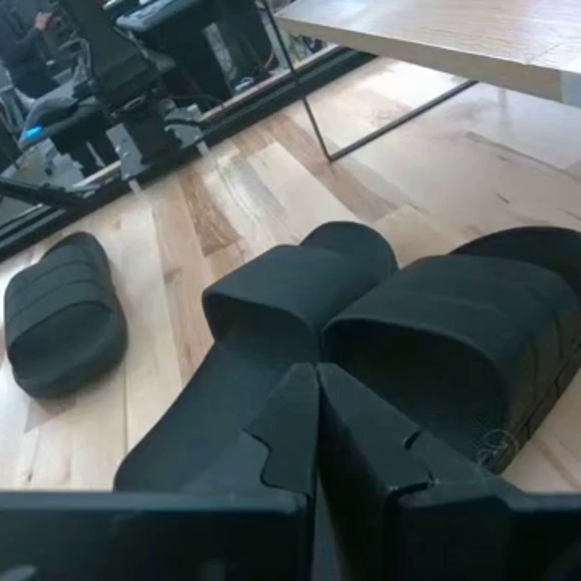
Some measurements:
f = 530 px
sideways alignment to the black slide near <63, 312>: left: 174 mm
the black slide near <63, 312> forward distance from tips along the approach axis: 295 mm
